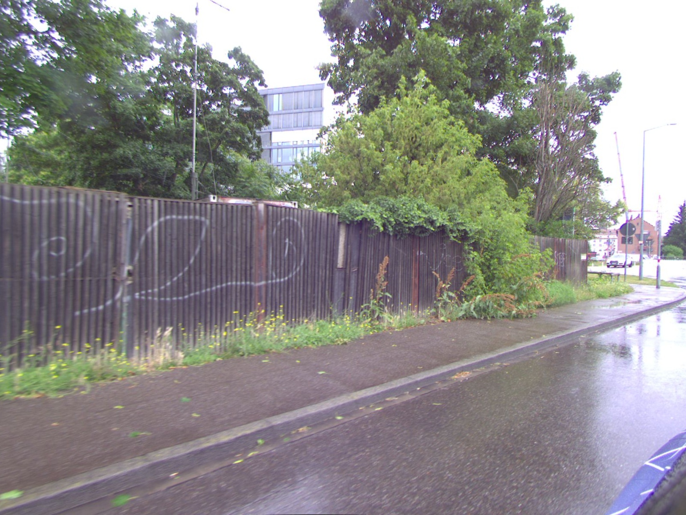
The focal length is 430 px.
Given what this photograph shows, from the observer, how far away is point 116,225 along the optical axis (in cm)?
472

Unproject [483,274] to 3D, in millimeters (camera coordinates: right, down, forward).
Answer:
(3343, 378, 10400)

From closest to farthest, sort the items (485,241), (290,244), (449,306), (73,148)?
(290,244), (449,306), (485,241), (73,148)

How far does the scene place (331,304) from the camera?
24.4ft

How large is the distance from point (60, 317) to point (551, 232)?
15.2 metres

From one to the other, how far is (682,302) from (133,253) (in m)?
18.0

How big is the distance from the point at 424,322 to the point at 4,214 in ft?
22.9

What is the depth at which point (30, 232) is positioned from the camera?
4.22m

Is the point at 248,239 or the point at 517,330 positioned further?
the point at 517,330

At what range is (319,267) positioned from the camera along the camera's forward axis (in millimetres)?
7185

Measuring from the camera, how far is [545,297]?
1114 cm

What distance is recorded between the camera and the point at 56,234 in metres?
4.36

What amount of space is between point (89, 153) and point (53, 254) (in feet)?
64.3

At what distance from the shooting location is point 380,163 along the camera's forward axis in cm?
1239

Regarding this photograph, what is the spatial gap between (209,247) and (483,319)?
247 inches

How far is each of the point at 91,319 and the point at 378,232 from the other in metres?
5.11

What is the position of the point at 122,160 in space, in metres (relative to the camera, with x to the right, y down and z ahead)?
(-12.75, -5.39, 23.81)

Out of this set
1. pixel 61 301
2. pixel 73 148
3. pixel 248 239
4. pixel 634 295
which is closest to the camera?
pixel 61 301

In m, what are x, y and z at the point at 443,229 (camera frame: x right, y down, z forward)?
(2.29, -0.61, 9.94)

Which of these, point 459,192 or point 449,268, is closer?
point 449,268

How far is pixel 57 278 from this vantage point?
4.45 meters

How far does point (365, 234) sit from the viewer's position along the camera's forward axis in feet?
25.7

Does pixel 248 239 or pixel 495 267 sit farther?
pixel 495 267
